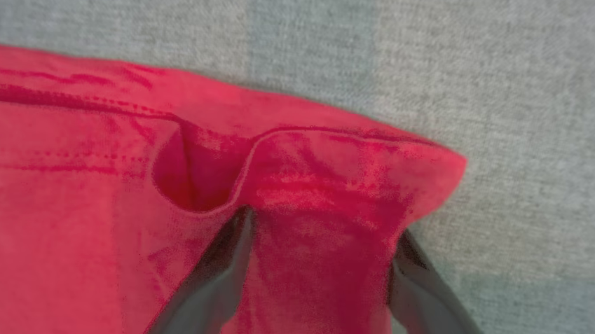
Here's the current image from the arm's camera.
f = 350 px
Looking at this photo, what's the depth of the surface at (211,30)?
That's 10.2 cm.
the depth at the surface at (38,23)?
Roughly 10.9 cm.
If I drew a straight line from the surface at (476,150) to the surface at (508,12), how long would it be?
I'd say 3.8 cm.
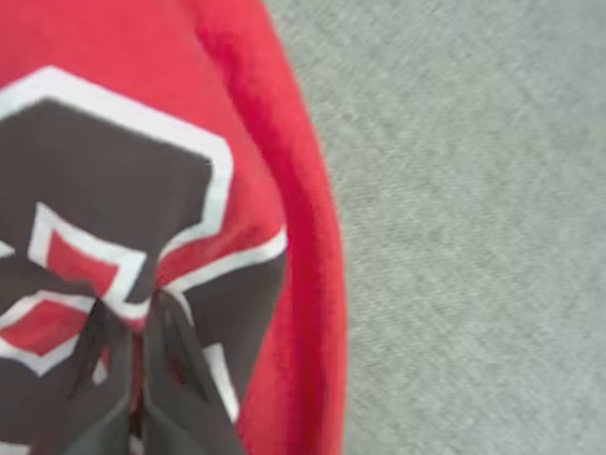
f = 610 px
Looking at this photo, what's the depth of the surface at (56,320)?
That's 9.1 cm.
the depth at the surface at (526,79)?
Roughly 16.0 cm.
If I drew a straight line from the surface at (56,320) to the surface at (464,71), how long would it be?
I'd say 10.5 cm.
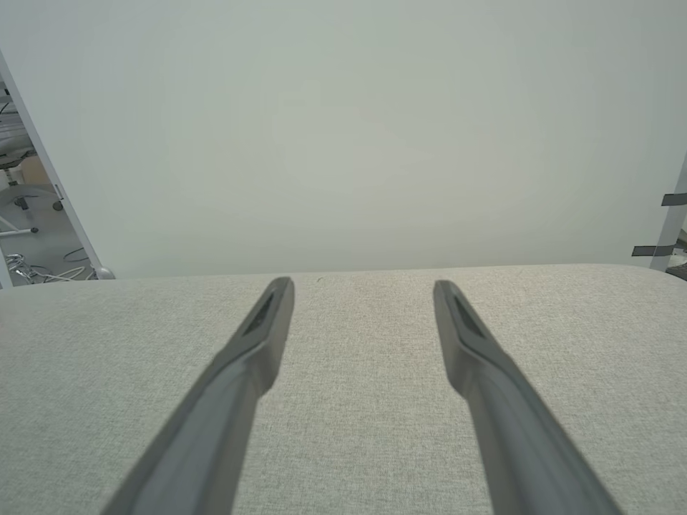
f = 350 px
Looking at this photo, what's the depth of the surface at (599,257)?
That's 61.2 cm.
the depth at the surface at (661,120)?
Roughly 49.2 cm.
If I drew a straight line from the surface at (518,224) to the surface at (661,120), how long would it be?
I'd say 24.8 cm.
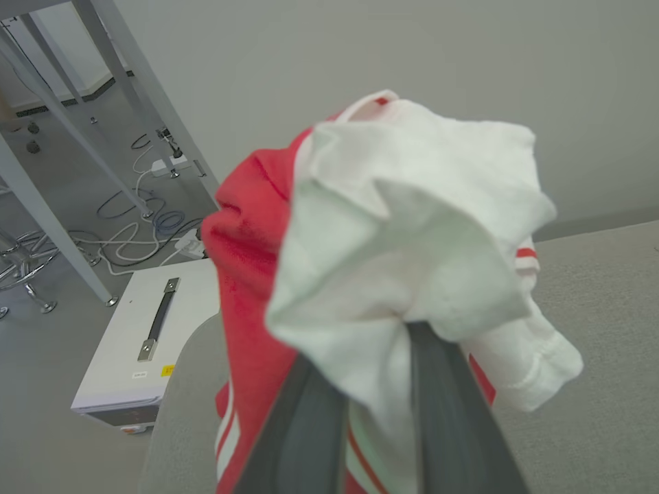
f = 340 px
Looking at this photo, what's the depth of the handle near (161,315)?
That's 77.6 cm.
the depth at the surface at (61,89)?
Roughly 230.0 cm.
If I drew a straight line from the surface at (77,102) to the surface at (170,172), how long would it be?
I'd say 152.5 cm.
